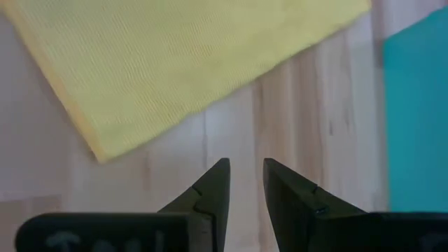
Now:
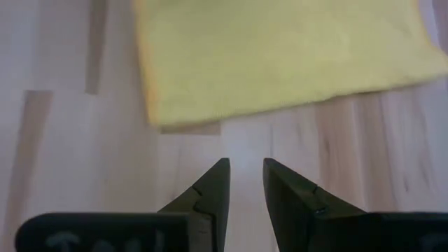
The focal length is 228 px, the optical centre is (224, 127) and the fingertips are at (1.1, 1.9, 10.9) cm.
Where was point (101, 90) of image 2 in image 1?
out of view
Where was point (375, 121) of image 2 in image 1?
[308, 74]
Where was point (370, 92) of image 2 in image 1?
[305, 49]
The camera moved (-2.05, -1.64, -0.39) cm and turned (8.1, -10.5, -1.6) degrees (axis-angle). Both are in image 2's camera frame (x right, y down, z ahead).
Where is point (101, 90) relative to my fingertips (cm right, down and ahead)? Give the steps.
In image 1: out of view, so can't triangulate
Depth ≈ 16.3 cm
Right of the camera = (x − centre x) × depth ÷ focal length = (101 − 224) × 16.3 ÷ 228 = -8.8 cm
Down from the camera = (y − centre y) × depth ÷ focal length = (90 − 127) × 16.3 ÷ 228 = -2.6 cm
Offset = (right, down, depth) − fingertips = (-8.8, -2.6, 16.3) − (1.1, 1.9, 10.9) = (-9.9, -4.5, 5.4) cm
Would the fingertips close on that exact spot? no
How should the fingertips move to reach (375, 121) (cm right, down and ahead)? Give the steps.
In image 1: (308, 74)
Lens distortion: small, but the shift is too small to rely on once the turn is undone
Depth ≈ 22.1 cm
Right of the camera ≈ 14.8 cm
Down from the camera ≈ -0.6 cm
Offset = (right, down, depth) − fingertips = (14.8, -0.6, 22.1) − (1.1, 1.9, 10.9) = (13.7, -2.5, 11.2) cm
Would the fingertips close on that exact spot? no
